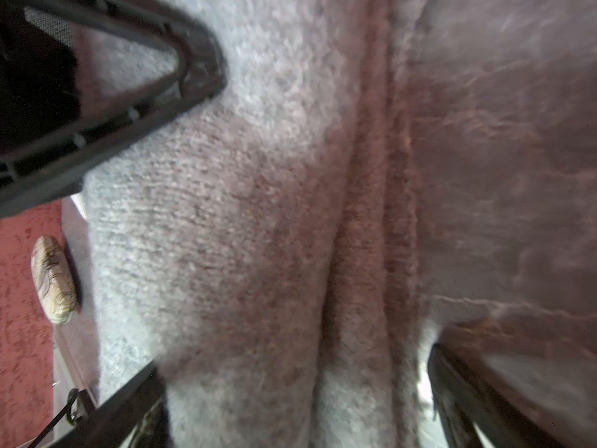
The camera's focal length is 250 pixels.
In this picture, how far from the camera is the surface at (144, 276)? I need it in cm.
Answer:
Approximately 8.3cm.
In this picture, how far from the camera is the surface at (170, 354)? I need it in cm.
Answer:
Approximately 8.3cm.
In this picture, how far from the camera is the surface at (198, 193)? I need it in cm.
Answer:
Approximately 8.3cm.
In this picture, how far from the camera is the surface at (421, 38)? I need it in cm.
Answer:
Approximately 9.3cm.
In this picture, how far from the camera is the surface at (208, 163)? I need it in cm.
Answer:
Approximately 8.3cm.
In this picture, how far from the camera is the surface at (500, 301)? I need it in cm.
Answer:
Approximately 8.5cm.
